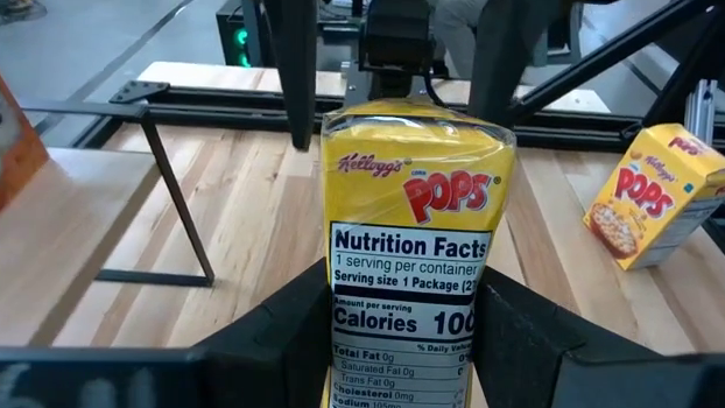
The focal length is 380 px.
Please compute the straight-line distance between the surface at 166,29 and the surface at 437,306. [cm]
354.9 cm
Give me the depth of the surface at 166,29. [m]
2.962 m
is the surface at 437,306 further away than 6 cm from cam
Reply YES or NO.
YES
